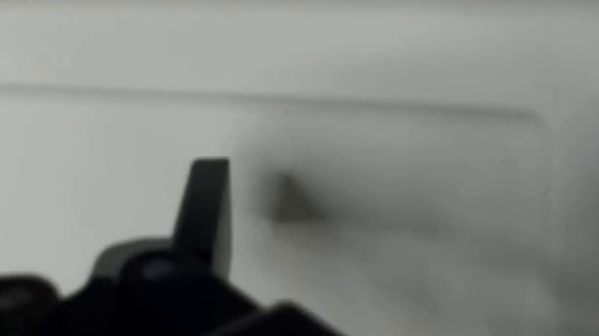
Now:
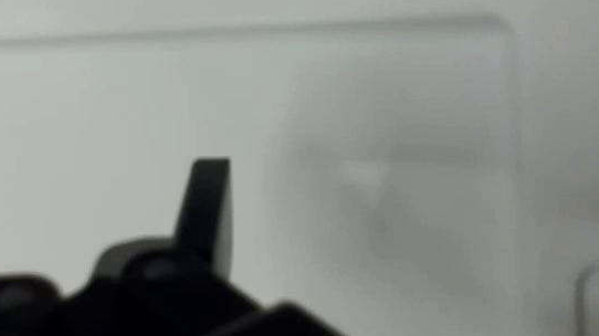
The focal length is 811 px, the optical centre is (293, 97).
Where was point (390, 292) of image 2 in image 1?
out of view
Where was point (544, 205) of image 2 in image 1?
[320, 290]
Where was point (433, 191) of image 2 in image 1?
hidden
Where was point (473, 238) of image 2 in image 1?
hidden
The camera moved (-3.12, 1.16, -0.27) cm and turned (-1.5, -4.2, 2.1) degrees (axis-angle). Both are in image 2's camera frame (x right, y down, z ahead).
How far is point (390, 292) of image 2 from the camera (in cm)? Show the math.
Same point in image 1: out of view, so can't triangulate
Depth ≈ 17.6 cm
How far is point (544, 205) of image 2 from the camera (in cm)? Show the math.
Same point in image 1: (320, 290)
Lens distortion: small
Corrected for the turn = (320, 290) rotated by (1.5, 4.2, -2.1) degrees = (386, 266)
Shift in x = 386 - 544 = -158 px
Pixels from centre = 386 - 293 = 93 px
Depth = (focal length · move right - pixels from centre · move ahead) / shift = (811 · (-3.12) - 93 · (-0.27)) / (-158) = (-2530.32 - (-25.11)) / (-158) = -2505.21 / (-158) = 15.9 cm
